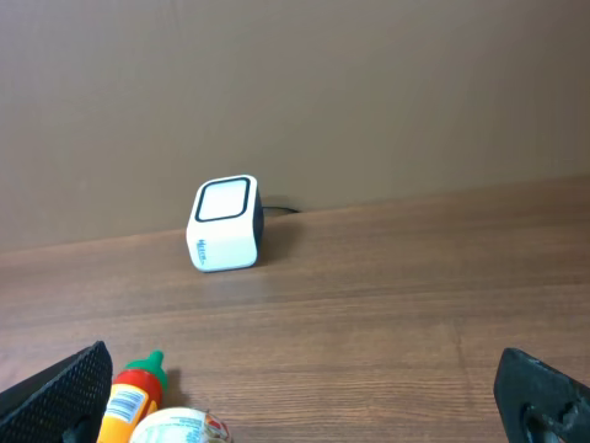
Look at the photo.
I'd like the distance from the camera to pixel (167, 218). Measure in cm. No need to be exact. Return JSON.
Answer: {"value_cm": 68}
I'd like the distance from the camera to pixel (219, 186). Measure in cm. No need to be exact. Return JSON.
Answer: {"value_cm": 57}
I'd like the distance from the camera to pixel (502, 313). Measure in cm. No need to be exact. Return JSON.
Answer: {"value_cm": 36}
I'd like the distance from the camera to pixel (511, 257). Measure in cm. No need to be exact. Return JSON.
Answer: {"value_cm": 43}
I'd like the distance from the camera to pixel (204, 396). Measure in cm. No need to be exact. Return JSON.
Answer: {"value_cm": 34}
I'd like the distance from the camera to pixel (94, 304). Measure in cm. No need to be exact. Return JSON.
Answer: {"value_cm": 52}
